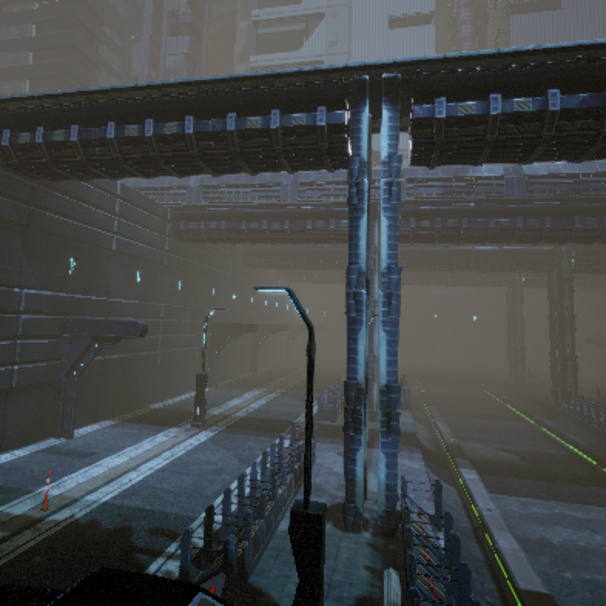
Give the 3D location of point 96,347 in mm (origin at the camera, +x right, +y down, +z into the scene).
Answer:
(-8681, 1793, 20011)

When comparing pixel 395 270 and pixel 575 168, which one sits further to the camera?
pixel 575 168

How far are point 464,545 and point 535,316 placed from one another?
246ft

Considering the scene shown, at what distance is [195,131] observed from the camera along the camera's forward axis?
1425 centimetres

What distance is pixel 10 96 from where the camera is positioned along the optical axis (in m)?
14.6

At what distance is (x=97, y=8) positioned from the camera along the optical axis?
44775 millimetres

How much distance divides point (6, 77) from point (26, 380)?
1534 inches

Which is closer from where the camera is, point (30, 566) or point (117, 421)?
point (30, 566)

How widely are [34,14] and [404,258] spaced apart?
41.5 m

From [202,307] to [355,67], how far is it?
26715 millimetres

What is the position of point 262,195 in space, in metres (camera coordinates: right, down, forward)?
(-2.52, -6.54, 28.80)

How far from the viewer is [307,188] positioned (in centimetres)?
2840

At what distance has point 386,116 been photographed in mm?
13330

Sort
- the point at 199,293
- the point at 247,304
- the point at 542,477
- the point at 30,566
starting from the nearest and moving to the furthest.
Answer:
the point at 30,566 < the point at 542,477 < the point at 199,293 < the point at 247,304

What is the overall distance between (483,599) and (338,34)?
187ft

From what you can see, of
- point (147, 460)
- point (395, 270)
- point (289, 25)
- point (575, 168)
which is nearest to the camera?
point (395, 270)

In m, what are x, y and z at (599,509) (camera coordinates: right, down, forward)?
(10.54, 7.31, 20.00)

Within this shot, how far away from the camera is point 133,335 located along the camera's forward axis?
64.3ft

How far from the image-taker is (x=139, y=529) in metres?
12.2

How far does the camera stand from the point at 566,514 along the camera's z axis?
19.2 m

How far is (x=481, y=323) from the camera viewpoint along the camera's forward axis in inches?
3305

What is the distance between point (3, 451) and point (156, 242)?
13997mm

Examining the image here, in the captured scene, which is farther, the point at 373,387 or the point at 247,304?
the point at 247,304
